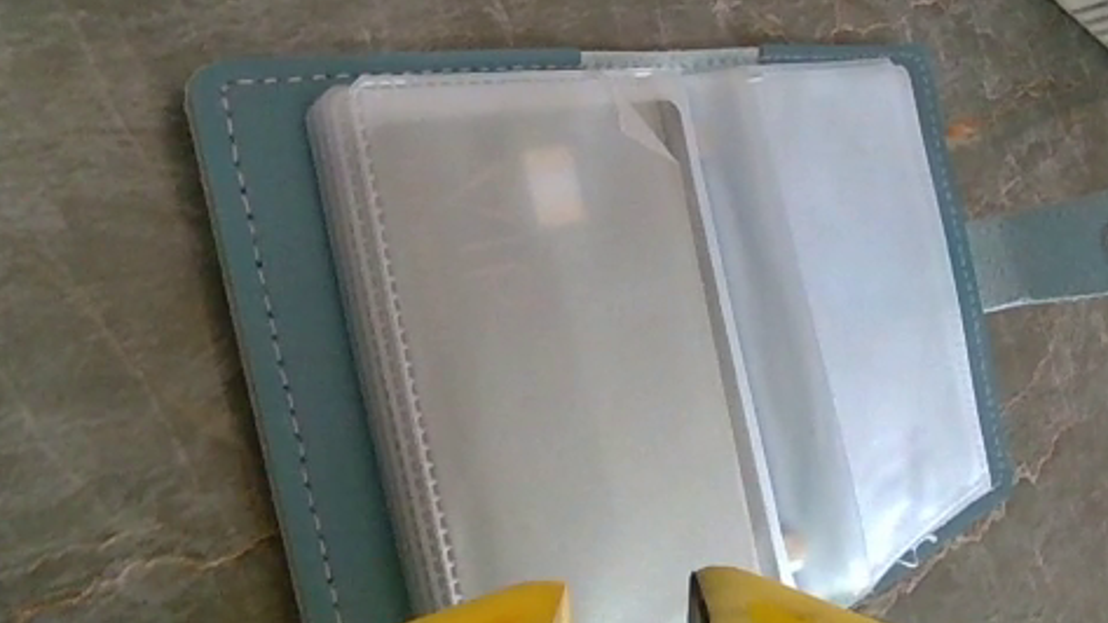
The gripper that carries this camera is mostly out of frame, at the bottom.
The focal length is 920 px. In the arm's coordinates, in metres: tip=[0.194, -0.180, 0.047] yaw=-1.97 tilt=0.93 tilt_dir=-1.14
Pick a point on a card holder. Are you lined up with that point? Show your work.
Card holder: pixel (268, 324)
Where the gripper would land if lowered vertically: (439, 581)
Offset right in the image ≈ -0.027 m
Offset up in the image ≈ 0.032 m
Image right, in the arm's axes = (cos(yaw), sin(yaw)) = (cos(-1.97), sin(-1.97)) = (-0.389, -0.921)
Image up, in the arm's axes = (-sin(yaw), cos(yaw)) = (0.921, -0.389)
Move = offset right · image right + offset up · image up = -0.027 · (-0.389, -0.921) + 0.032 · (0.921, -0.389) = (0.040, 0.012) m
Target = tip + move = (0.194, -0.180) + (0.040, 0.012) = (0.234, -0.168) m
Length of the move = √(0.040² + 0.012²) = 0.042 m
Lined up (within 0.02 m)? 0.042 ≥ 0.02, so no
